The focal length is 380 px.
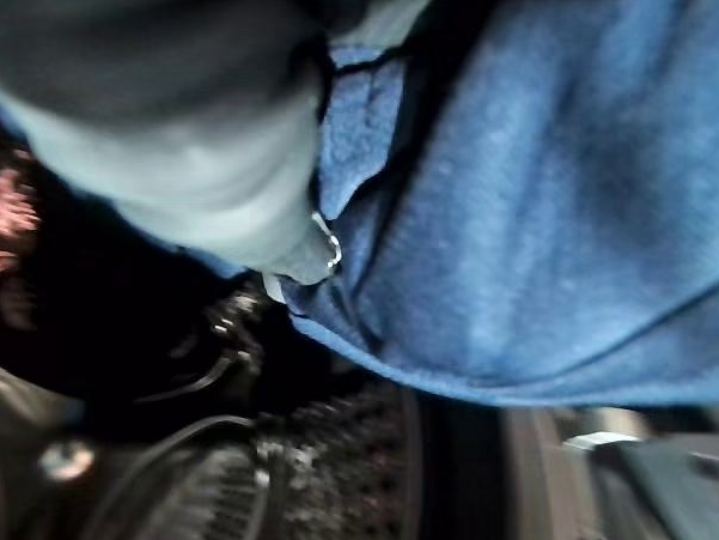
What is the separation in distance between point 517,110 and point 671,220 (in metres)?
0.04

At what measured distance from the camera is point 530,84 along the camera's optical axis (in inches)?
2.79

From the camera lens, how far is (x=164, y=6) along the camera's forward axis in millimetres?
47

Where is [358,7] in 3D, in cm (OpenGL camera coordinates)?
(0.0, 4.7, -7.0)

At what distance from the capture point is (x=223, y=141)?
6.1 cm

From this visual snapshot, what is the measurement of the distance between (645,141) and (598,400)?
5.2 cm

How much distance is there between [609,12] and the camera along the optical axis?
73 millimetres

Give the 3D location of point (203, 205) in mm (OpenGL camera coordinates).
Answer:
(-31, 13, -75)

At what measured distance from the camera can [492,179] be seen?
72 mm

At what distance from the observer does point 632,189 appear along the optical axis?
78 mm

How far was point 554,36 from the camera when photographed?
0.07m

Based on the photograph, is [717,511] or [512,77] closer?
[512,77]

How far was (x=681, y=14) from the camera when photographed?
6.7cm

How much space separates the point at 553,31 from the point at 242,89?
55 mm

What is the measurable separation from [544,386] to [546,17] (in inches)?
2.74

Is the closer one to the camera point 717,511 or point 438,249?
point 438,249

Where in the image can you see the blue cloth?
(555, 220)
